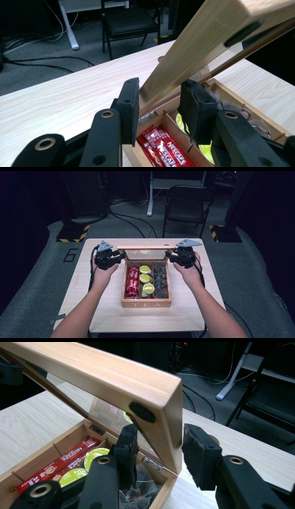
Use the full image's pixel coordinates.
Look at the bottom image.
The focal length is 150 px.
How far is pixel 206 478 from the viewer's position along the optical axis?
7.5cm

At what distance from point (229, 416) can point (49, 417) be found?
4.855ft

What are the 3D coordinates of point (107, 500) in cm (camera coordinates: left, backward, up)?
(1.3, -4.8, -2.4)

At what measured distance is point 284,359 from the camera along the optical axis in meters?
0.73

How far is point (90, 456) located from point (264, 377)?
7.647ft

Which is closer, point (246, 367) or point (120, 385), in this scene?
point (120, 385)

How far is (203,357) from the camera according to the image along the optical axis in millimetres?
1752

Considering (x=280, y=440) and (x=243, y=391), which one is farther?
(x=243, y=391)

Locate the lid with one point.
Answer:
[104, 373]

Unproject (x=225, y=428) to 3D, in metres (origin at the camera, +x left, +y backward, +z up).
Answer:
(-0.230, -0.441, -0.008)

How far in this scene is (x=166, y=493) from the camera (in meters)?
0.23

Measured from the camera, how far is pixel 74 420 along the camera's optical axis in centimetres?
43.2

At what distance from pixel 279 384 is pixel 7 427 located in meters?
1.48

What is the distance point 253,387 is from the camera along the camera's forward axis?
0.92m

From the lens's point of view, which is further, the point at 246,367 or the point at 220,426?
the point at 246,367

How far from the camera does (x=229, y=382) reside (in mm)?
1867

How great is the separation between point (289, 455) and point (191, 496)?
289 millimetres

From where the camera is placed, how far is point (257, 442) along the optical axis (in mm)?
407
